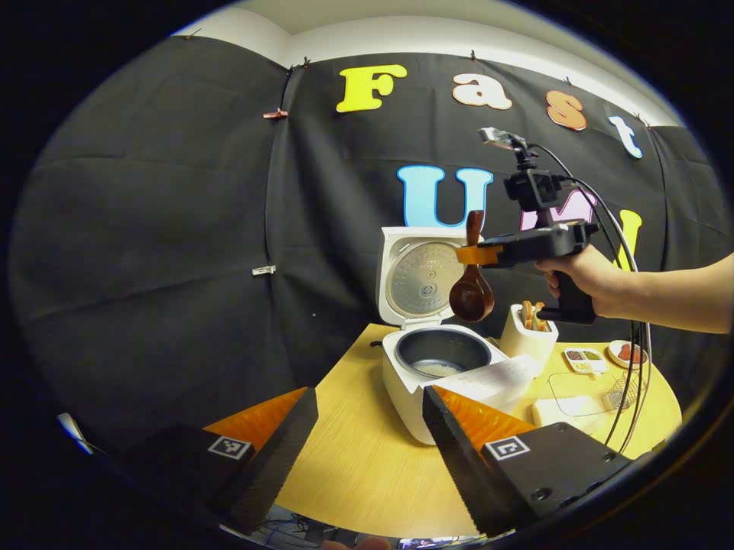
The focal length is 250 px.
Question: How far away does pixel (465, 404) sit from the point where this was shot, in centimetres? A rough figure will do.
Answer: about 11 cm

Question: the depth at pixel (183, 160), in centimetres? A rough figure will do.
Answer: about 47 cm

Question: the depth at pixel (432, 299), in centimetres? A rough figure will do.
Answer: about 55 cm

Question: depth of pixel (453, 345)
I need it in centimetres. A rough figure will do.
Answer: about 54 cm

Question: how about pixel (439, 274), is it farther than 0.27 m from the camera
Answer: yep

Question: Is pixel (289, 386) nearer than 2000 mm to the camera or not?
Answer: yep

